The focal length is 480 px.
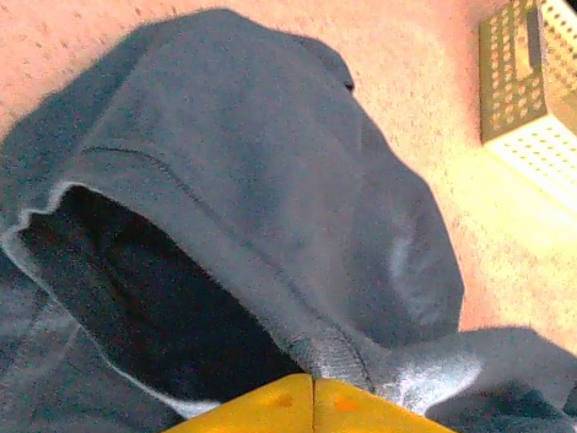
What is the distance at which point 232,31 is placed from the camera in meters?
0.28

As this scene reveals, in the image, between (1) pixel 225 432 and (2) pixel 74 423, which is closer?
(1) pixel 225 432

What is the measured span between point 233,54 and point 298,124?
0.173 ft

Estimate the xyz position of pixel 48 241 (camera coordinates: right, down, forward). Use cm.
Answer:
(-11.0, 1.1, 22.2)

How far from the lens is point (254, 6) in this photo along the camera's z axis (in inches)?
14.79

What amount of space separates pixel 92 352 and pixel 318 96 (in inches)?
7.75

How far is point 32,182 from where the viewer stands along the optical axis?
0.704ft

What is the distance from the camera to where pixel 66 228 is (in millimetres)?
227

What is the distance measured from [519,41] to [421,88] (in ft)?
0.46

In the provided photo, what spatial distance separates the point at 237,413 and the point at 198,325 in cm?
16.7

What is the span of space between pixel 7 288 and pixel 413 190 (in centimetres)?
27.4

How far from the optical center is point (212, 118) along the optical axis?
0.24m

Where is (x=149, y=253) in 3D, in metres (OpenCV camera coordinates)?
(-0.069, 0.018, 0.240)

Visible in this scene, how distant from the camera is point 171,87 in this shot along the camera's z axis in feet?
0.77

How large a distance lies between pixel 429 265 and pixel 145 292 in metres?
0.22

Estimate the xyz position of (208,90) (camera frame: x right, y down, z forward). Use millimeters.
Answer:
(-41, -65, 248)

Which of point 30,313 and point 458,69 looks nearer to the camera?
point 30,313

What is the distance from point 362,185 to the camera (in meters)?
0.34

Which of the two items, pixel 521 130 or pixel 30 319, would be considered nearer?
pixel 30 319

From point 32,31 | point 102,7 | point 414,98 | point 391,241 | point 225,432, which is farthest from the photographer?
point 414,98

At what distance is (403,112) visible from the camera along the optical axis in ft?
1.47

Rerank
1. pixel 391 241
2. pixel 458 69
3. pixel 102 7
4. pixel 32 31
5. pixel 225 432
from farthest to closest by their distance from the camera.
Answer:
pixel 458 69
pixel 391 241
pixel 102 7
pixel 32 31
pixel 225 432

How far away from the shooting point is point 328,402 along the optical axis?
77 millimetres
